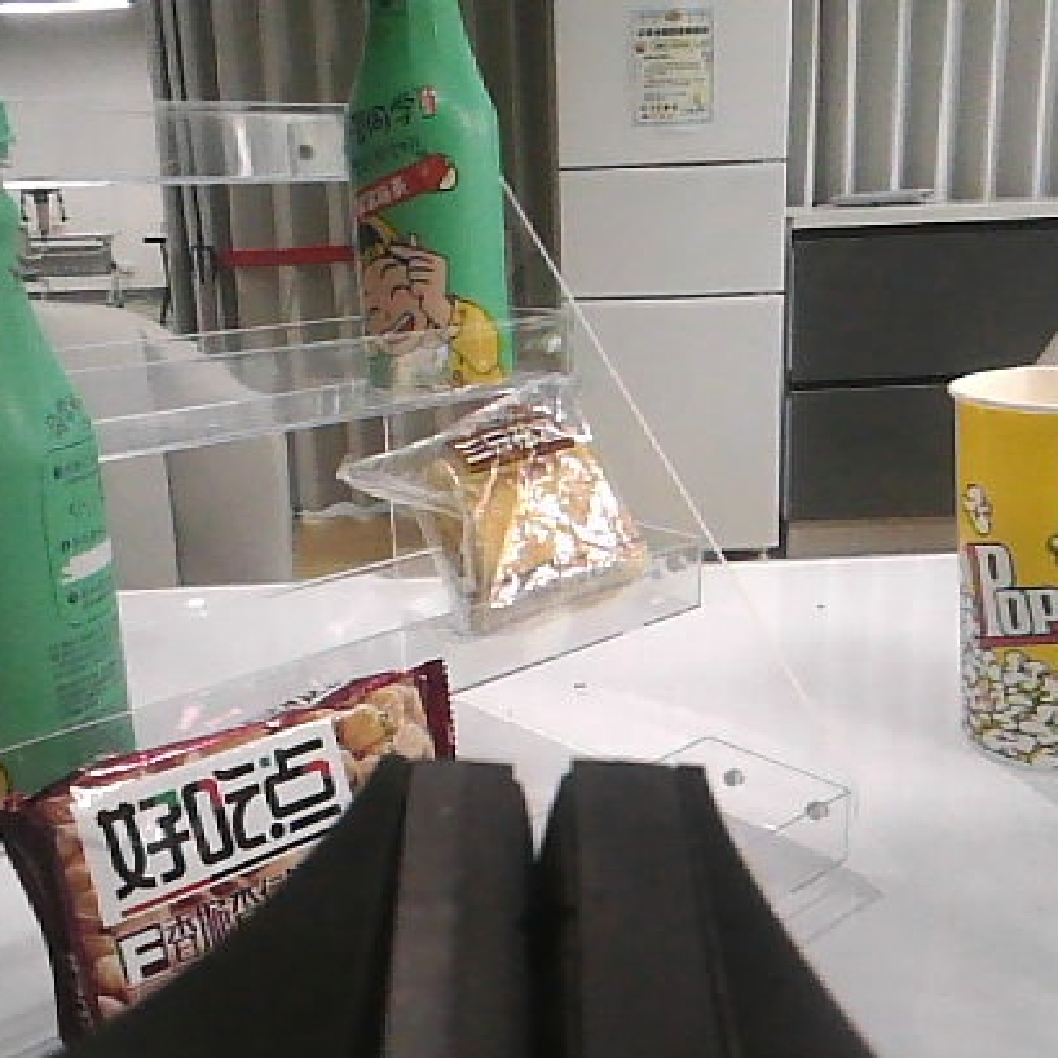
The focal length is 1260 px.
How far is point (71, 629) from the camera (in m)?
0.369
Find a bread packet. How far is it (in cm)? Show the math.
Position in the image: (526, 523)
Edges: (456, 423), (536, 611)
Span in pixels = sqrt((536 - 456)^2 + (611 - 423)^2) = 204 px
True span ≈ 8.2 cm
Distance from the camera = focal length * true span / span in pixels = 1260 * 8.2 / 204 = 50.6 cm
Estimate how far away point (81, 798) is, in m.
0.340
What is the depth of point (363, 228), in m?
0.539
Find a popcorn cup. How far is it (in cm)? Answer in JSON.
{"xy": [1043, 609], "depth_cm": 58.0}
